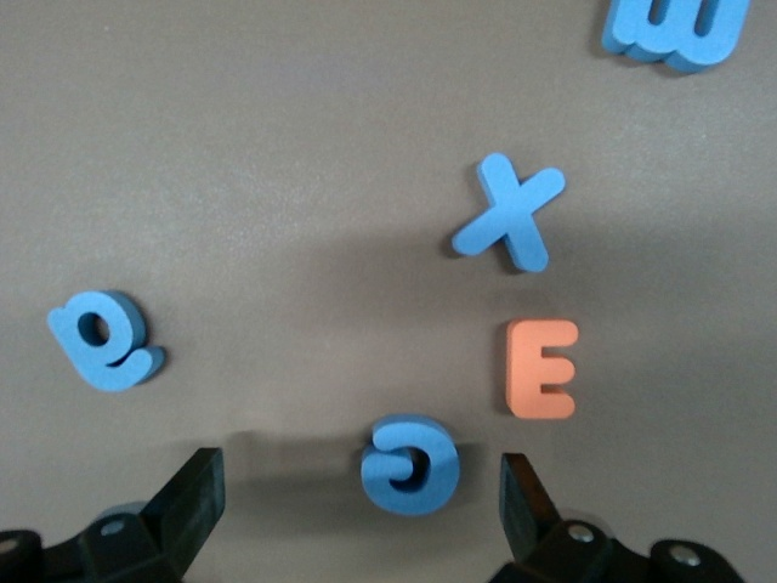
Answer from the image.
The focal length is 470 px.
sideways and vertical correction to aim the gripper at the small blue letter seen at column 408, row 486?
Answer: Right by 0.016m; down by 0.000m
